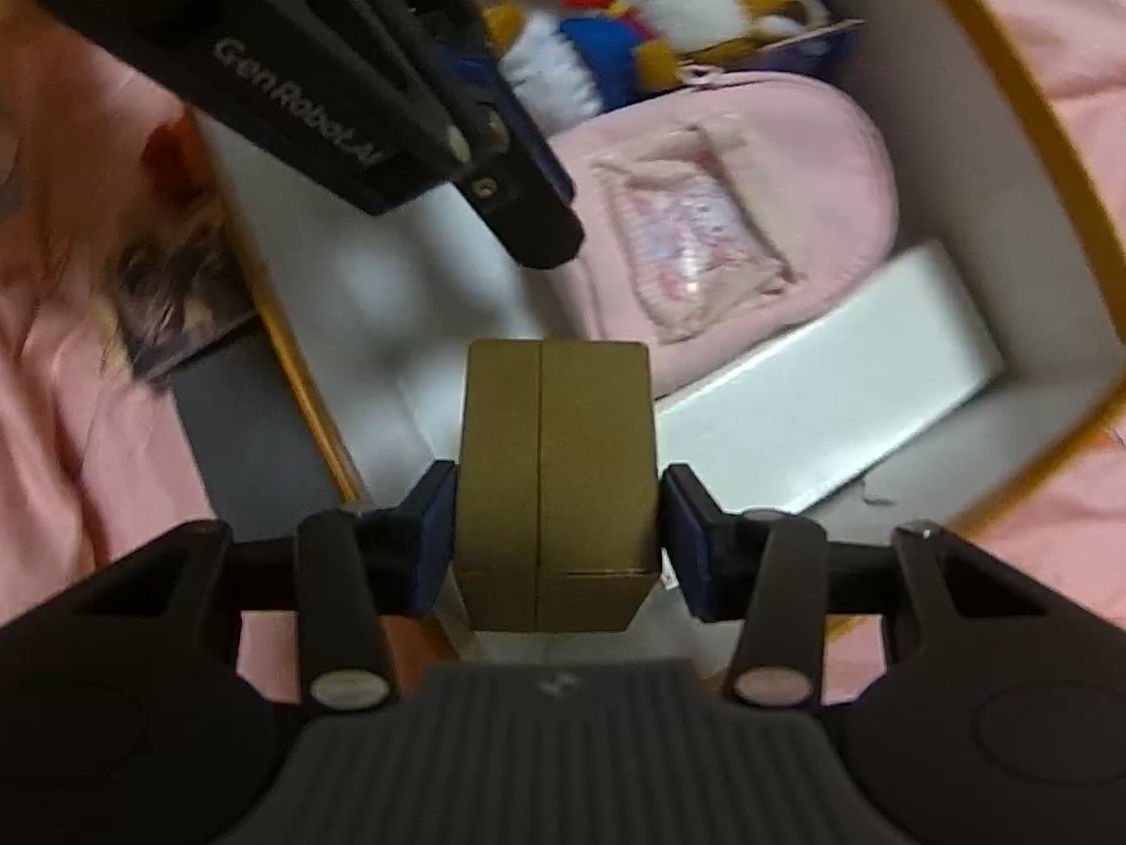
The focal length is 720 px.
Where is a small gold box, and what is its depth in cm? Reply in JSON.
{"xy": [556, 443], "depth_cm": 12.6}
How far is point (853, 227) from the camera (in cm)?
18.7
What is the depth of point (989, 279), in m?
0.195
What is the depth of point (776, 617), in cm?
7.0
